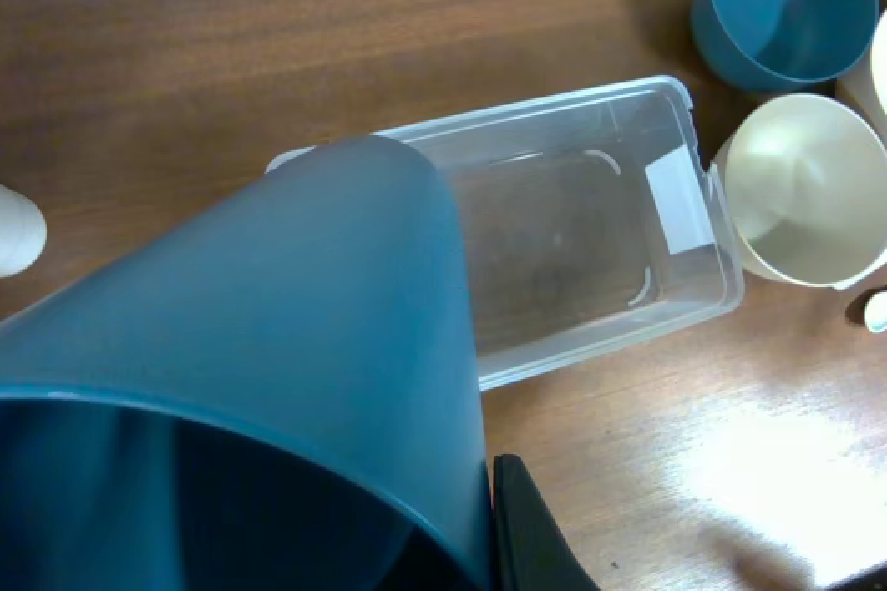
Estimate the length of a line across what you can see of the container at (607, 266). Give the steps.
True size ≈ 18.6 cm
Opposite edges: (532, 101), (609, 349)
Apparent size = √((609 − 532)² + (349 − 101)²) = 260 px
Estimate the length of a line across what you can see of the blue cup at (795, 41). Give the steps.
True size ≈ 15.1 cm
Opposite edges: (695, 41), (871, 41)
Apparent size = 871 − 695 = 176 px
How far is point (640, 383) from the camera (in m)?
0.488
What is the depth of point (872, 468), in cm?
52.2
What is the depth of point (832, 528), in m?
0.509
